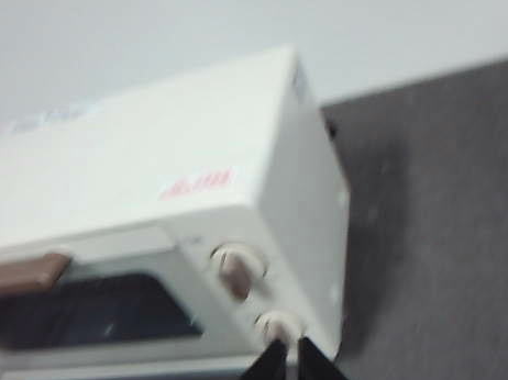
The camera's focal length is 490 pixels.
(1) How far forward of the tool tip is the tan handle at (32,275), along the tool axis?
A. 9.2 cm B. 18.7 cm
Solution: B
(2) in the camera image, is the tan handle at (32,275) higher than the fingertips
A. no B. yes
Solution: B
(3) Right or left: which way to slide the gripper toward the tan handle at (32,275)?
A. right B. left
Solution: B
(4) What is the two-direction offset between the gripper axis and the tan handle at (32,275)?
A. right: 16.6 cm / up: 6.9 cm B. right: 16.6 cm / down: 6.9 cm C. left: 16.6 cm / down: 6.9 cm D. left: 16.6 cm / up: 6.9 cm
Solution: C
